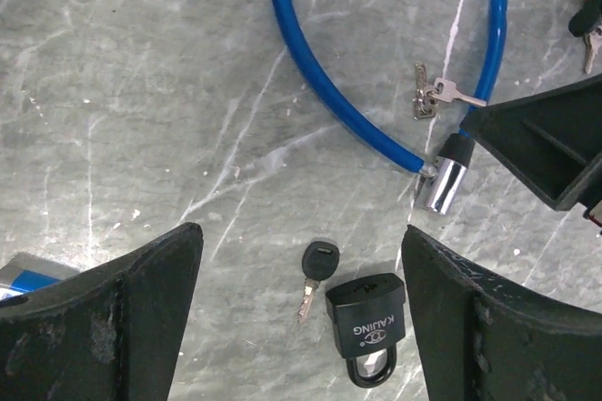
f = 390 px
Which side of the fingers is the thin silver metal key at (595, 37) on, and how far over?
Right 24.0 cm

What is the depth gap between the gripper fingertips and the thin silver metal key at (595, 37), along the approach direction only?
22.7 cm

